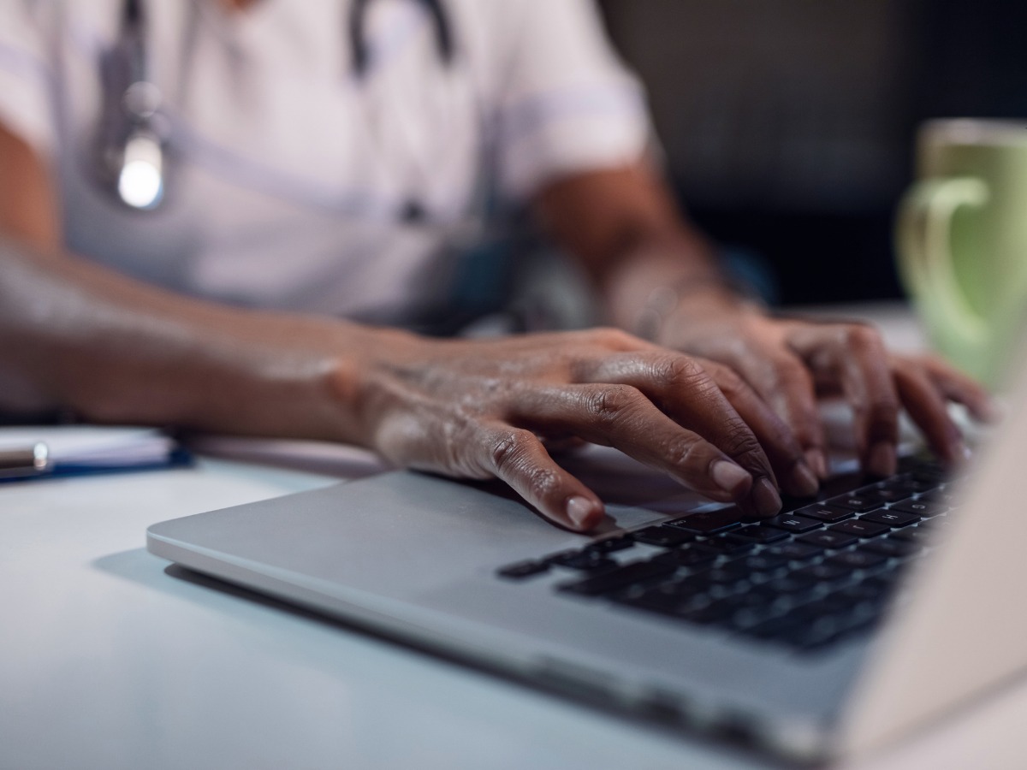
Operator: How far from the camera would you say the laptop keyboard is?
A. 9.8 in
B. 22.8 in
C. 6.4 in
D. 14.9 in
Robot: B.
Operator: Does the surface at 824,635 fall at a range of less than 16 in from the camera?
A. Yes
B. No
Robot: B.
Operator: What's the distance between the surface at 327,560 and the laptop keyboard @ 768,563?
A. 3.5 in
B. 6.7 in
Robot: B.
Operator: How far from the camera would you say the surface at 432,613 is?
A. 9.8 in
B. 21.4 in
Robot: B.
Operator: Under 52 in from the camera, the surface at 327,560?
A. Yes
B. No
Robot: A.
